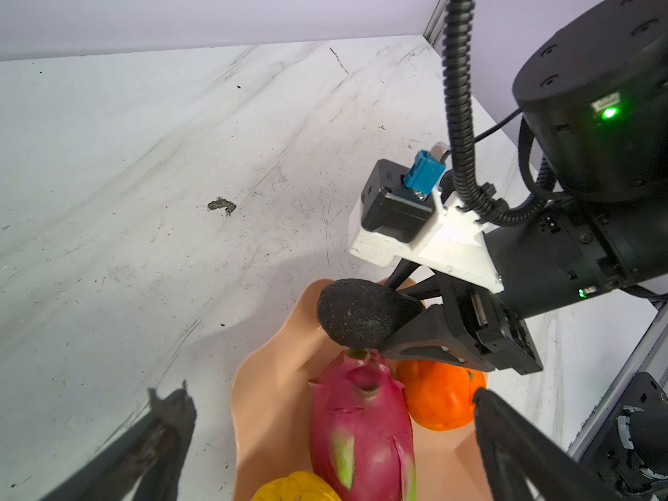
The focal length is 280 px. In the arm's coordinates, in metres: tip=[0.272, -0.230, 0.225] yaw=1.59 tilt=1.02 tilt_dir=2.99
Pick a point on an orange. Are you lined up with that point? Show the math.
Orange: pixel (441, 387)
Going straight down, the gripper lands at: (280, 419)
Gap right in the picture ≈ 0.120 m
Gap up in the picture ≈ 0.020 m
Picture right, in the arm's axes = (cos(yaw), sin(yaw)) = (cos(1.59), sin(1.59)) = (-0.019, 1.000)
Picture up, in the arm's axes = (-sin(yaw), cos(yaw)) = (-1.000, -0.019)
Move = gap right * picture right + gap up * picture up = 0.120 * (-0.019, 1.000) + 0.020 * (-1.000, -0.019) = (-0.022, 0.120) m
Goal = tip + move = (0.272, -0.230) + (-0.022, 0.120) = (0.250, -0.110) m
Distance to move = sqrt((-0.022)^2 + 0.120^2) = 0.122 m
Lined up (within 0.02 m)? 0.122 >= 0.02, so no
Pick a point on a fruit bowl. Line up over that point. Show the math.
Fruit bowl: pixel (272, 401)
Going straight down, the gripper lands at: (280, 419)
Gap right in the picture ≈ -0.009 m
Gap up in the picture ≈ 0.013 m
Picture right, in the arm's axes = (cos(yaw), sin(yaw)) = (cos(1.59), sin(1.59)) = (-0.019, 1.000)
Picture up, in the arm's axes = (-sin(yaw), cos(yaw)) = (-1.000, -0.019)
Move = gap right * picture right + gap up * picture up = -0.009 * (-0.019, 1.000) + 0.013 * (-1.000, -0.019) = (-0.013, -0.009) m
Goal = tip + move = (0.272, -0.230) + (-0.013, -0.009) = (0.259, -0.239) m
Distance to move = sqrt((-0.013)^2 + (-0.009)^2) = 0.016 m
Lined up before moving (within 0.02 m)? 0.016 < 0.02, so yes
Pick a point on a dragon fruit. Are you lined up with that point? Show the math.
Dragon fruit: pixel (361, 428)
Going straight down, the gripper lands at: (280, 419)
Gap right in the picture ≈ 0.051 m
Gap up in the picture ≈ -0.007 m
Picture right, in the arm's axes = (cos(yaw), sin(yaw)) = (cos(1.59), sin(1.59)) = (-0.019, 1.000)
Picture up, in the arm's axes = (-sin(yaw), cos(yaw)) = (-1.000, -0.019)
Move = gap right * picture right + gap up * picture up = 0.051 * (-0.019, 1.000) + (-0.007) * (-1.000, -0.019) = (0.006, 0.051) m
Goal = tip + move = (0.272, -0.230) + (0.006, 0.051) = (0.278, -0.179) m
Distance to move = sqrt(0.006^2 + 0.051^2) = 0.051 m
Lined up (within 0.02 m)? 0.051 >= 0.02, so no
